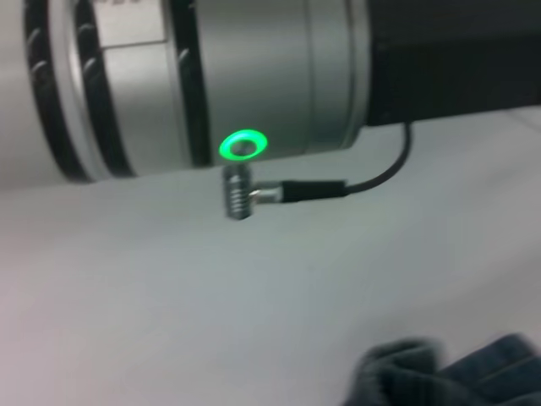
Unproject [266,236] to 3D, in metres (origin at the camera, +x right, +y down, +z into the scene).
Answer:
(-0.007, 0.028, 0.446)

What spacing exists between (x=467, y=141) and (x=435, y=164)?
39 millimetres

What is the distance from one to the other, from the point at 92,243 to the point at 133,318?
11.7 cm

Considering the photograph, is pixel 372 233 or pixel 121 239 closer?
pixel 372 233

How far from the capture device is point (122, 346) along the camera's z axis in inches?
15.66

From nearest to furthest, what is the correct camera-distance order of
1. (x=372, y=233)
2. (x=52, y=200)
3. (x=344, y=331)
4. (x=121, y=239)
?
1. (x=344, y=331)
2. (x=372, y=233)
3. (x=121, y=239)
4. (x=52, y=200)

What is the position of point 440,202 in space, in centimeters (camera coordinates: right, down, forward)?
(13.6, -0.1, 42.2)

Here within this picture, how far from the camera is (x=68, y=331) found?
42.3 cm

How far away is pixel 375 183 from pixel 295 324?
155 mm

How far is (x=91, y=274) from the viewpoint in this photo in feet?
1.529

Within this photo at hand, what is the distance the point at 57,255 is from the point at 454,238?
1.187 feet

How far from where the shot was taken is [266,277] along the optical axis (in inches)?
16.23

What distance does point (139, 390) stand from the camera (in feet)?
1.200

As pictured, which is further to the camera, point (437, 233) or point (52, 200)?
point (52, 200)

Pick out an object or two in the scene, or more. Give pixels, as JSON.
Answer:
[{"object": "shorts", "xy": [448, 375]}]

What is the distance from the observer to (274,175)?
50.4 centimetres

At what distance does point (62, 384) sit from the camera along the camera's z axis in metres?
0.386

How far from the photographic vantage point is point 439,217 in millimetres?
412
